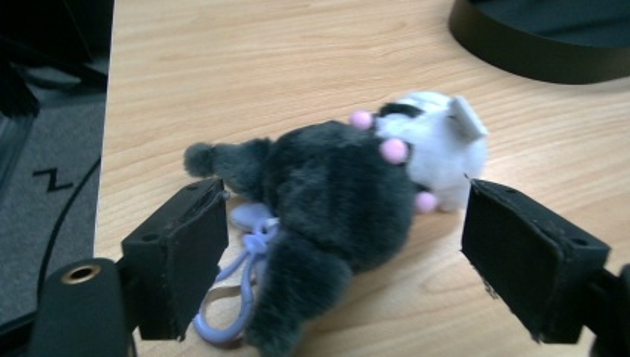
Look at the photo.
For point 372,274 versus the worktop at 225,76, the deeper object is the worktop at 225,76.
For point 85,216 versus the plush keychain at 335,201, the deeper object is point 85,216.
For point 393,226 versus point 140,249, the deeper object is point 393,226.
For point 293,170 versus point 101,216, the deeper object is point 101,216.
